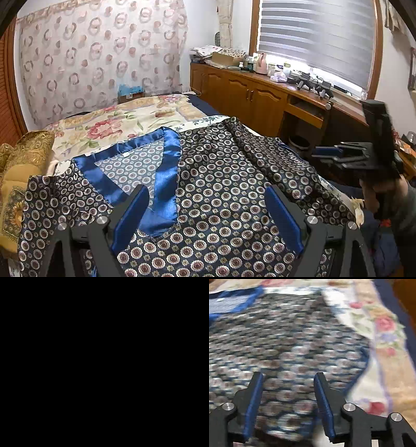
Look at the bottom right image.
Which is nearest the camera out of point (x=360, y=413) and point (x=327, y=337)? point (x=360, y=413)
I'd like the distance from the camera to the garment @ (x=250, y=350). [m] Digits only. 0.220
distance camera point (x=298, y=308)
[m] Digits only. 0.290
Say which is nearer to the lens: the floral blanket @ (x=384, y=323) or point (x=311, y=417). point (x=311, y=417)
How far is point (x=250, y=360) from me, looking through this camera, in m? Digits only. 0.207
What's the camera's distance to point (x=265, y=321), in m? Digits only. 0.259
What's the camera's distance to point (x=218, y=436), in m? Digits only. 0.054
